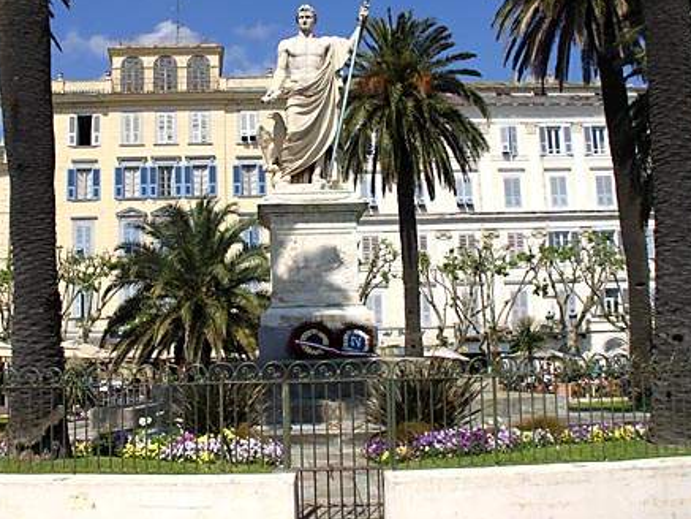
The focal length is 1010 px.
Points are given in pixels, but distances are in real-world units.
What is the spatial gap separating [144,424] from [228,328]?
1397 centimetres

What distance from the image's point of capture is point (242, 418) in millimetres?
10961

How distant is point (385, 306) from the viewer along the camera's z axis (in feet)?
189

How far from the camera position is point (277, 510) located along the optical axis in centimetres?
889

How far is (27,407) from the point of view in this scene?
10.5m

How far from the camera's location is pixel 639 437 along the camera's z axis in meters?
10.9

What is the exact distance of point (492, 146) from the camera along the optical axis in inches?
2341

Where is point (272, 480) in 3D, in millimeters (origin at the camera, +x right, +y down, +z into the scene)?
(-638, 1922, 8912)

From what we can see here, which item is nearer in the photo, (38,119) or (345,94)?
(38,119)

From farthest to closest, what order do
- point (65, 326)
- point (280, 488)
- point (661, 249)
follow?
point (65, 326), point (661, 249), point (280, 488)

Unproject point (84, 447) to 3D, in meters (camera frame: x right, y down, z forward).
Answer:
(-2.83, 2.03, 10.94)

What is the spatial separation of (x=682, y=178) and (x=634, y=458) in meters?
3.58

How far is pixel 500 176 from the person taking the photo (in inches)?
2353

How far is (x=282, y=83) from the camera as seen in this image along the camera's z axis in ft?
58.6

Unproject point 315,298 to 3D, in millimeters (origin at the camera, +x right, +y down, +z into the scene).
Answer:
(-501, 638, 16816)

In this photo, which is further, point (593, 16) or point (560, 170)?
point (560, 170)

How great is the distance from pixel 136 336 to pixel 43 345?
13.4m

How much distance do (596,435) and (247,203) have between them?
4710cm

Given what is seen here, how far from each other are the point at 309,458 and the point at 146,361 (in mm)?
13520

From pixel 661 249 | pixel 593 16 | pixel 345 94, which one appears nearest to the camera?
pixel 661 249

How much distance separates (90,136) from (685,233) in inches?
1959

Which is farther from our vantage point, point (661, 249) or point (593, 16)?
point (593, 16)

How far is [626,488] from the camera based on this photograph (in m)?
9.23
